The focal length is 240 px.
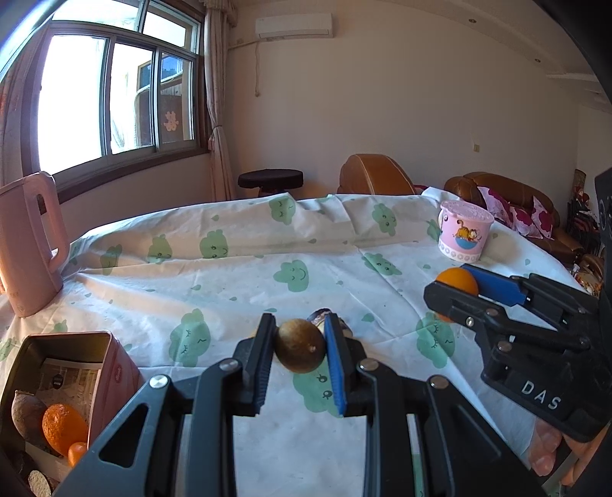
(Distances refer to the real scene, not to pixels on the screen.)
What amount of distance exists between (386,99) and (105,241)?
2.530 m

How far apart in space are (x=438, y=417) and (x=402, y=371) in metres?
0.135

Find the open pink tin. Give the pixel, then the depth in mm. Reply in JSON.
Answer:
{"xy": [111, 367], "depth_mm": 116}

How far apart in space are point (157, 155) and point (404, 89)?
7.730ft

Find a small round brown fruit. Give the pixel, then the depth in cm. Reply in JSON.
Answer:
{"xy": [300, 346], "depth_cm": 9.9}

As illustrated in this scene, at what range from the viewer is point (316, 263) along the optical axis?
0.316 metres

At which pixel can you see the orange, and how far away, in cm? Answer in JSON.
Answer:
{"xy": [457, 281], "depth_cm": 12.3}

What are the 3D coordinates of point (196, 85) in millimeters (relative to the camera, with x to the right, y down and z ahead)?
(-965, -1657, 1580)

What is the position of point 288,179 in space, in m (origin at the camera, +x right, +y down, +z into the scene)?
(-0.091, -0.703, 1.905)

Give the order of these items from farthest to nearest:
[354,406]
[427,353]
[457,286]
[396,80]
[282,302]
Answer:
[396,80]
[282,302]
[427,353]
[457,286]
[354,406]

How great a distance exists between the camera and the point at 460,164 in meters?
2.013

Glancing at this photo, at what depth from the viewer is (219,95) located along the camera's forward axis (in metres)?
1.707

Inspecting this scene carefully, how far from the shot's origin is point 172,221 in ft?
1.103

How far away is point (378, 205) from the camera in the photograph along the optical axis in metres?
0.394

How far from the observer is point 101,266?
0.283m

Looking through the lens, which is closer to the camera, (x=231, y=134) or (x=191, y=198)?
(x=191, y=198)

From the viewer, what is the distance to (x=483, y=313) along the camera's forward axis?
0.281 feet

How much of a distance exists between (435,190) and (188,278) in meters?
0.526

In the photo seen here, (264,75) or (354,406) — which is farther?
(264,75)

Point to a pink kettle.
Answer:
(29, 245)

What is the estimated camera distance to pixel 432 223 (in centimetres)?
40.0
